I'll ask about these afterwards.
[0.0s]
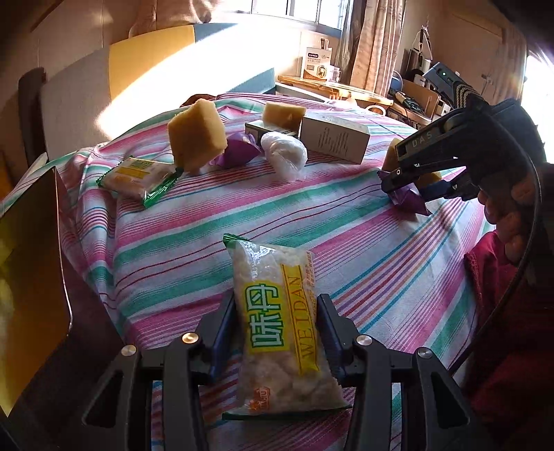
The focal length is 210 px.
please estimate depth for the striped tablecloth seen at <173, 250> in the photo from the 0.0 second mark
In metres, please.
~0.145 metres.
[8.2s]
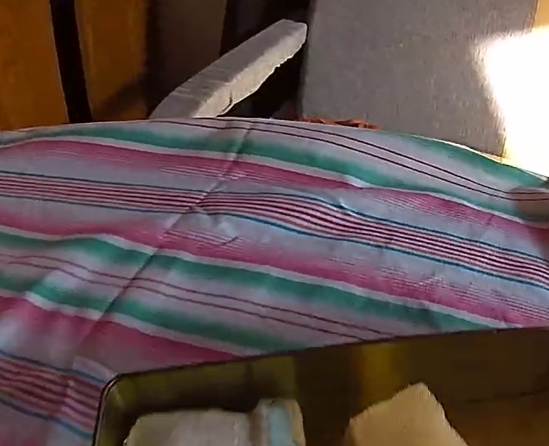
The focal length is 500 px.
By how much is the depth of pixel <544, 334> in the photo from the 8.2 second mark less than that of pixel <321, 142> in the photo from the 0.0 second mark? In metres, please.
0.078 metres.
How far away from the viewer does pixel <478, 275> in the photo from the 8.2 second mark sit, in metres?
~0.302 metres.
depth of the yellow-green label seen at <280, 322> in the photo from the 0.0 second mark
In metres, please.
~0.096 metres.
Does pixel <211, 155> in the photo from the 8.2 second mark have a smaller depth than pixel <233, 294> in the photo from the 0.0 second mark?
No.
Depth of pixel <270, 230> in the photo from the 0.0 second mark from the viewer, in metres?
~0.168 metres.
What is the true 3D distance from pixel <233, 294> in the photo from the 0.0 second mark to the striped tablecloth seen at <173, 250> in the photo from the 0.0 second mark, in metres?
~0.066 metres.
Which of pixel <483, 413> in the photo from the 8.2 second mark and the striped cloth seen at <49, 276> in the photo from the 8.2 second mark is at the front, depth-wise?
Pixel <483, 413> in the photo from the 8.2 second mark.
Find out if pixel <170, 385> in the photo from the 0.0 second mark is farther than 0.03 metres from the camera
Yes.
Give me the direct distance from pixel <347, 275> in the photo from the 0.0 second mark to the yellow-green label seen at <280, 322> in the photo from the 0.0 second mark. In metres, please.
~0.071 metres.
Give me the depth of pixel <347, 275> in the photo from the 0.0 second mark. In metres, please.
~0.145 metres.
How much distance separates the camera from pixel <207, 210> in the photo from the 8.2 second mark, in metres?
~0.369 metres.
